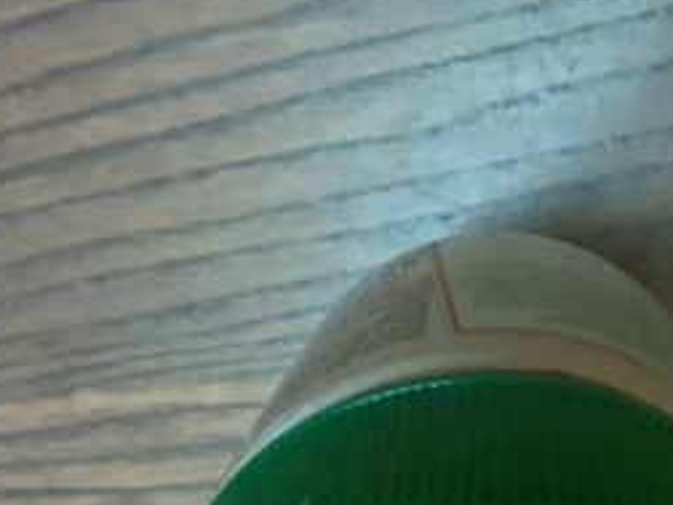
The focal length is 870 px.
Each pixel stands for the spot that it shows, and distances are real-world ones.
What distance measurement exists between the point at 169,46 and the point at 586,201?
0.093 metres

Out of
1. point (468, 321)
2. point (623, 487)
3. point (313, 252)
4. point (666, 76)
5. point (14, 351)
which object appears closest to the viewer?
point (623, 487)

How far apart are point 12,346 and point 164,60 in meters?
0.073

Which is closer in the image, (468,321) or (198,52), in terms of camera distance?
(468,321)

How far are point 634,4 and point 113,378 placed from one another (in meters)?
0.138

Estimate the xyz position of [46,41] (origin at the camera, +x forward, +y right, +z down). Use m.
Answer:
(0.202, -0.059, -0.044)

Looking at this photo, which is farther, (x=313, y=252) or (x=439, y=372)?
(x=313, y=252)

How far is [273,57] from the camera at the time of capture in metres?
0.188

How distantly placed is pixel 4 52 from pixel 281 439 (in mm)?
151

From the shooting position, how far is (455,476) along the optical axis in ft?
0.211

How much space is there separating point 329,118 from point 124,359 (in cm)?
7.1

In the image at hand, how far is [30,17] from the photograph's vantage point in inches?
7.96

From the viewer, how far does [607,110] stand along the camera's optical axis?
0.554ft

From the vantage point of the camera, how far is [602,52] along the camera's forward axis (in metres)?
0.168

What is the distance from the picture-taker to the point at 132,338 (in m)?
0.203

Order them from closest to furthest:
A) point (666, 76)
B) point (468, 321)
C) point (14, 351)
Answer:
point (468, 321) → point (666, 76) → point (14, 351)

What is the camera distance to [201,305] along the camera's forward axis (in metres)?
0.198

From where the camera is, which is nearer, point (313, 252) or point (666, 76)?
point (666, 76)

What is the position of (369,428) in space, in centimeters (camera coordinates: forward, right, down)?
(7.4, 0.3, 1.5)

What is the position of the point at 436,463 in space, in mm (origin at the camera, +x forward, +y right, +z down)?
(67, 8, 16)

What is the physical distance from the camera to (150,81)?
0.643 feet

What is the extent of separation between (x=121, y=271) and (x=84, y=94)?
0.038 m

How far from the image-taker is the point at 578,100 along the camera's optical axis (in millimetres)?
170
